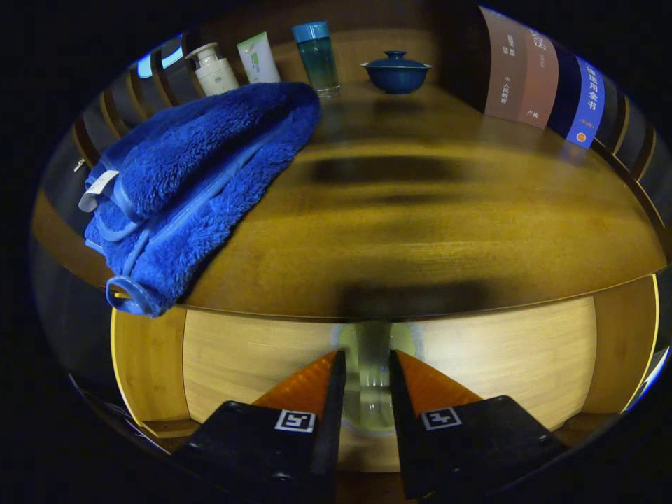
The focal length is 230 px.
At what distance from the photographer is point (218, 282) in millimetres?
98

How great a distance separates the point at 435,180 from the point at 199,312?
0.28m

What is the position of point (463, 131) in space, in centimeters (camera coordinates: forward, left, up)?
(12.6, -8.9, 10.4)

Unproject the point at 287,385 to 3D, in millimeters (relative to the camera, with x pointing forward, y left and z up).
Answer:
(92, 26, -73)

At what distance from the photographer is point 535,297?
0.06m

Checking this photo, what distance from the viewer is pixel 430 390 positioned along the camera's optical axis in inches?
3.08

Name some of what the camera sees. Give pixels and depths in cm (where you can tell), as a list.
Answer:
- blue towel (192, 181): 9.2 cm
- wooden cabinet (514, 357): 13.4 cm
- glossy countertop (444, 209): 9.2 cm
- pale knob (370, 375)

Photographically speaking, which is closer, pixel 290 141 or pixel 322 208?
pixel 322 208

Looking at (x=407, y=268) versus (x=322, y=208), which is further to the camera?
(x=322, y=208)

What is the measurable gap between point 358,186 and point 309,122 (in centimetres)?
8.5

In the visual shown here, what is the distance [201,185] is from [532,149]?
0.721 ft

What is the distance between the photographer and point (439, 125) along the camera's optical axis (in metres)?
0.13

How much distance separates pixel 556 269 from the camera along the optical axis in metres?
0.06

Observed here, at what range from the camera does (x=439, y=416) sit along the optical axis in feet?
0.17

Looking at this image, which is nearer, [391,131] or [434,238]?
[434,238]

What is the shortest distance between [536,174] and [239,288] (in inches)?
7.16

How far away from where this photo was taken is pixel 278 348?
0.19m

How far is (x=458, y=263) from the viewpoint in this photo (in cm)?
7.8
